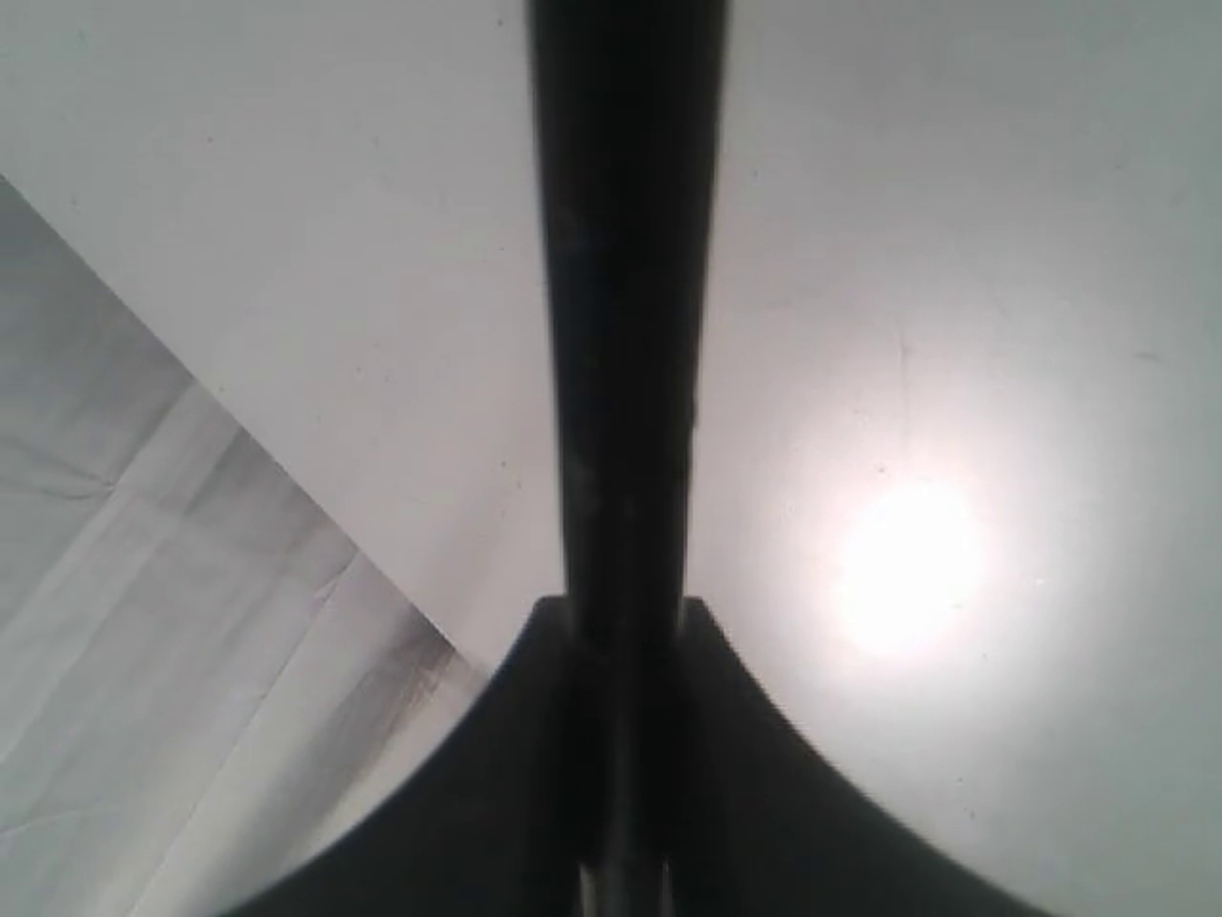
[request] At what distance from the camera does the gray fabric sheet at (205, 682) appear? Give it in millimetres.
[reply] Close to 649 mm.
